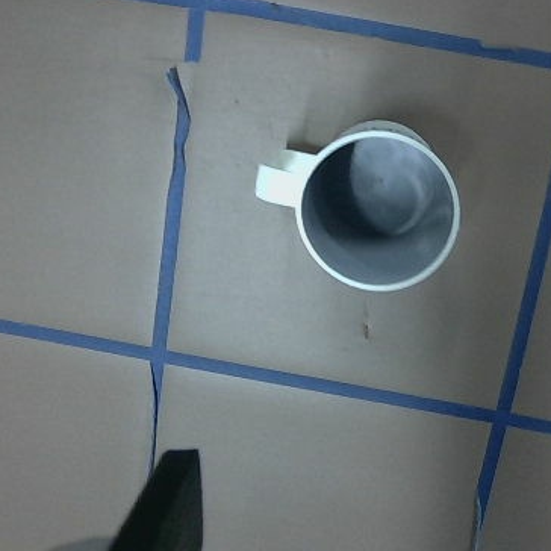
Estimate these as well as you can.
Measured along the approach axis, the fingertips are short of the cup located at column 379, row 209 by 11.9 inches.
